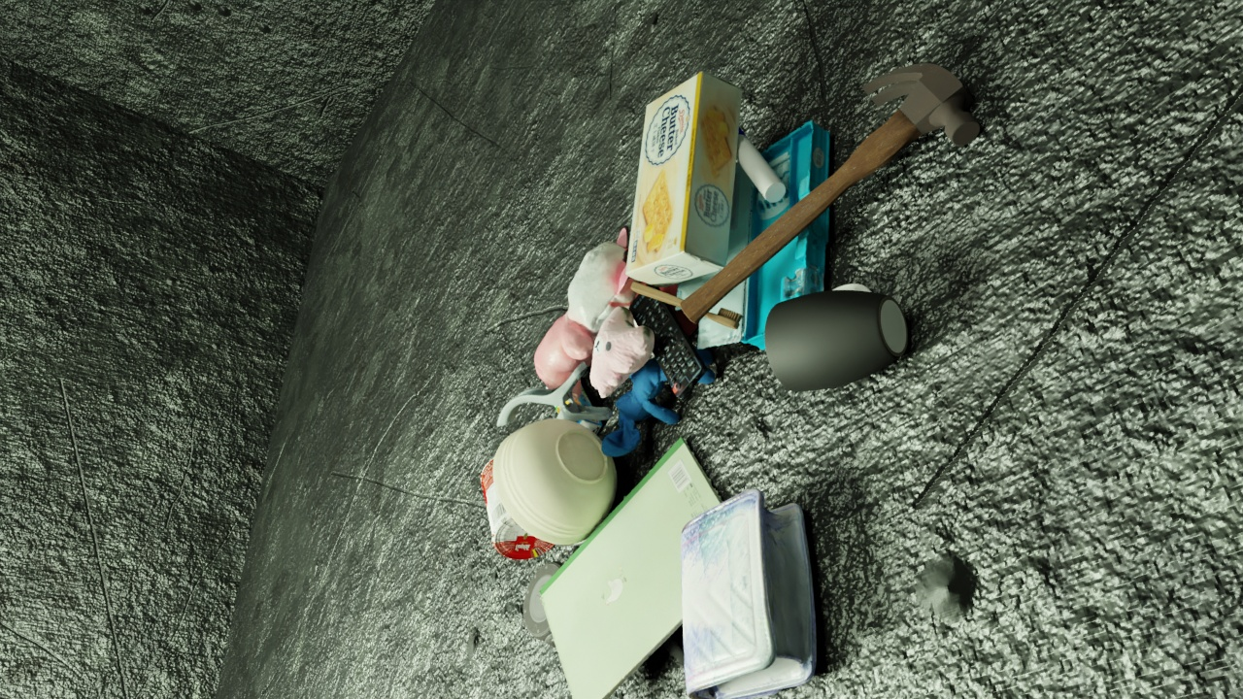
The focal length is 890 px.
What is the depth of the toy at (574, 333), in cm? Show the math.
Opposite edges: (629, 236), (536, 374)
Actual size across the view: about 21.0 cm
Size in the image = sqrt((629 - 536)^2 + (374 - 236)^2) = 166 px
Depth = focal length * actual size / size in the image = 890 * 21.0 / 166 = 112.6 cm
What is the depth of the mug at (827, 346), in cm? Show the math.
Opposite edges: (764, 340), (907, 340)
Actual size across the view: about 12.4 cm
Size in the image = 907 - 764 = 143 px
Depth = focal length * actual size / size in the image = 890 * 12.4 / 143 = 77.2 cm
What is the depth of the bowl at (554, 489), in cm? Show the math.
Opposite edges: (555, 419), (555, 545)
Actual size across the view: about 14.4 cm
Size in the image = 545 - 419 = 126 px
Depth = focal length * actual size / size in the image = 890 * 14.4 / 126 = 101.7 cm
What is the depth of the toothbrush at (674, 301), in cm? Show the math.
Opposite edges: (630, 286), (740, 322)
Actual size across the view: about 12.1 cm
Size in the image = sqrt((740 - 630)^2 + (322 - 286)^2) = 116 px
Depth = focal length * actual size / size in the image = 890 * 12.1 / 116 = 92.8 cm
